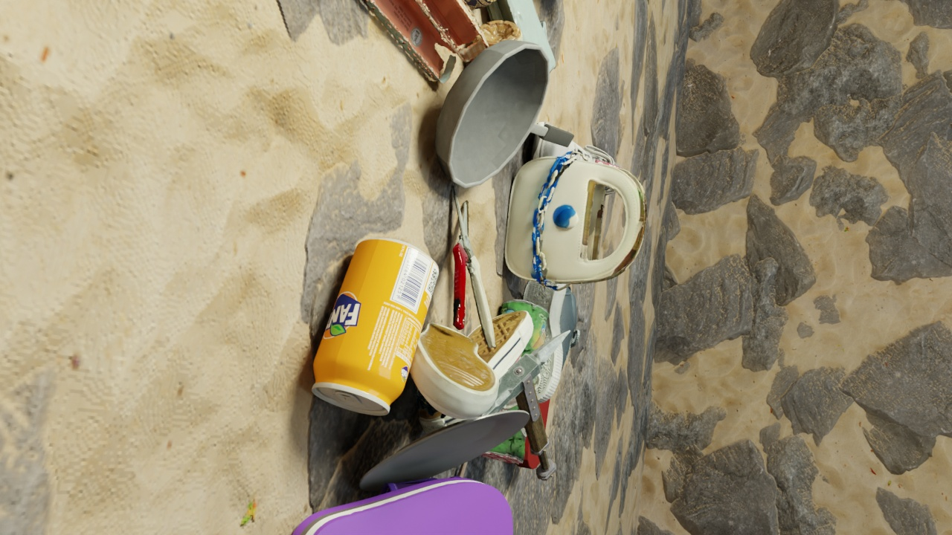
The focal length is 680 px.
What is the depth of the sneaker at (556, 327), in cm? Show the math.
Edges: (533, 283), (546, 401)
True span parallel to the image plane ~ 18.6 cm
Span in the image = sqrt((546 - 533)**2 + (401 - 283)**2) = 119 px
Distance = focal length * true span / span in the image = 680 * 18.6 / 119 = 106.3 cm
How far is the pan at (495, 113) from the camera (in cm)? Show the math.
Edges: (435, 136), (547, 85)
True span parallel to the image plane ~ 15.5 cm
Span in the image = sqrt((547 - 435)**2 + (136 - 85)**2) = 123 px
Distance = focal length * true span / span in the image = 680 * 15.5 / 123 = 85.7 cm
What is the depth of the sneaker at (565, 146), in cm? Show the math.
Edges: (533, 151), (615, 163)
True span parallel to the image plane ~ 13.8 cm
Span in the image = sqrt((615 - 533)**2 + (163 - 151)**2) = 83 px
Distance = focal length * true span / span in the image = 680 * 13.8 / 83 = 113.1 cm
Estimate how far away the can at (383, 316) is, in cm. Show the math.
Edges: (399, 240), (348, 410)
True span parallel to the image plane ~ 15.5 cm
Span in the image = sqrt((399 - 348)**2 + (410 - 240)**2) = 177 px
Distance = focal length * true span / span in the image = 680 * 15.5 / 177 = 59.5 cm
